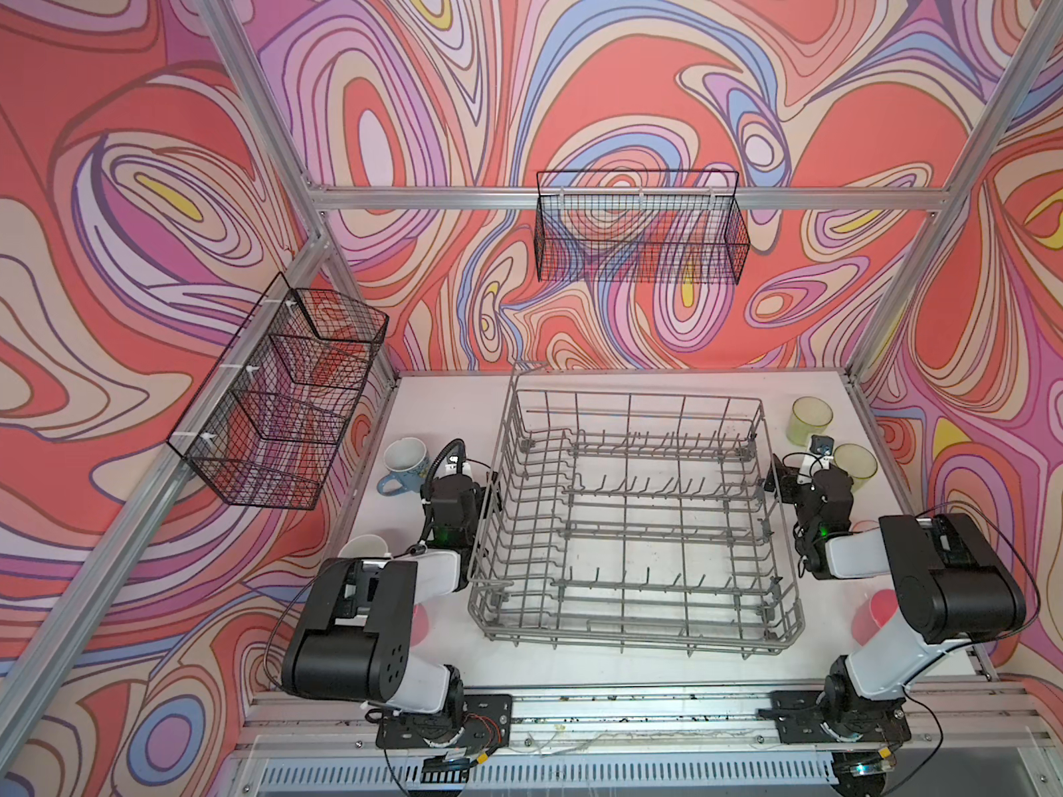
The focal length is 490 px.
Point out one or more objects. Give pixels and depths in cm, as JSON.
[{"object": "grey wire dish rack", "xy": [603, 518], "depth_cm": 95.5}, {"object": "aluminium frame rails", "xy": [989, 714], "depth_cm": 77.0}, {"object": "blue floral ceramic mug", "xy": [405, 459], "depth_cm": 96.9}]
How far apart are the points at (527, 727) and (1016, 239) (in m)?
1.104
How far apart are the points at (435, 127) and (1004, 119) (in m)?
0.966
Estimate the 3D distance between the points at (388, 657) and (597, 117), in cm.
88.2
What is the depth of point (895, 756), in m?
0.714
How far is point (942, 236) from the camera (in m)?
0.972
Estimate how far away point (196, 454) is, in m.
0.627
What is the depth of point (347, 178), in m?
0.902
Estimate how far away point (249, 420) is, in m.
0.724
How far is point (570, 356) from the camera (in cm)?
125.1
